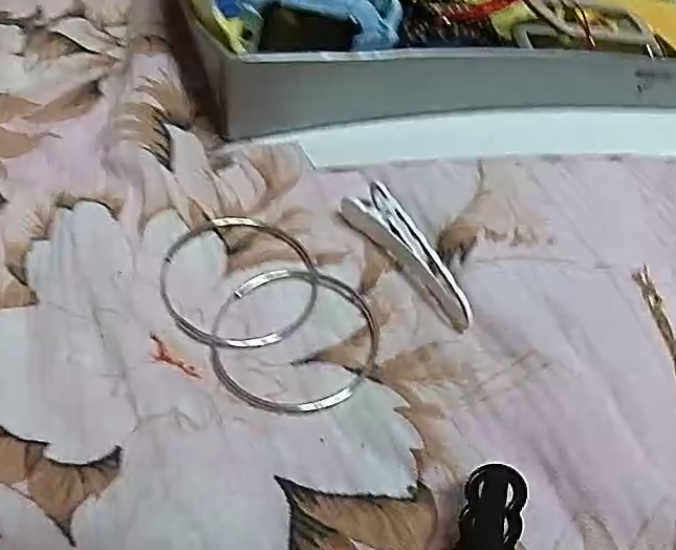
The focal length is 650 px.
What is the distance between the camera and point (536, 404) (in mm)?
158

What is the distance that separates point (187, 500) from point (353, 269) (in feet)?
0.270

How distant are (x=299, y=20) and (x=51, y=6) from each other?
0.538 feet

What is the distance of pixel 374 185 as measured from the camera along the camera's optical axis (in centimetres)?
21.2

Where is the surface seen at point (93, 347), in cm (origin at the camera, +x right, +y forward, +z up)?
(-6.3, 15.7, -1.5)

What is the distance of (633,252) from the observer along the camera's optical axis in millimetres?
207

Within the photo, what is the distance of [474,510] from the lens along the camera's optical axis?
12.6 cm

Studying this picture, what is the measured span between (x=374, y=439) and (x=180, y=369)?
0.051m

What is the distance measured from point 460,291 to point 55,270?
0.116 m

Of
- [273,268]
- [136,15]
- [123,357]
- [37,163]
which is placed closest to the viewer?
[123,357]

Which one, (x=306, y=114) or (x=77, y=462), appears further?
(x=306, y=114)

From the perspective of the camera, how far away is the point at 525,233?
0.667 ft

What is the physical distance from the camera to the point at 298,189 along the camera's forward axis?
208 mm

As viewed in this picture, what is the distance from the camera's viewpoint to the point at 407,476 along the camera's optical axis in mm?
142

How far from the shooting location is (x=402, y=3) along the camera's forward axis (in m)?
0.259

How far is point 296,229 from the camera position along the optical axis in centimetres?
19.6

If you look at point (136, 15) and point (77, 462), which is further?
point (136, 15)

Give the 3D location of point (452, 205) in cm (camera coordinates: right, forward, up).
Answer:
(3.6, 20.9, 2.3)

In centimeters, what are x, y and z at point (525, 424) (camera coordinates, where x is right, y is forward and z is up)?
(4.7, 15.4, -3.7)

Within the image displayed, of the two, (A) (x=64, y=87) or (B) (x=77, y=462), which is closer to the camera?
(B) (x=77, y=462)

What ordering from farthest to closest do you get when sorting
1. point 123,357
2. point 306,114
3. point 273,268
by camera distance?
1. point 306,114
2. point 273,268
3. point 123,357

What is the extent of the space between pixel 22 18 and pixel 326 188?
21.1cm

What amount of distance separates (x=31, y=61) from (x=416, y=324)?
0.215 metres
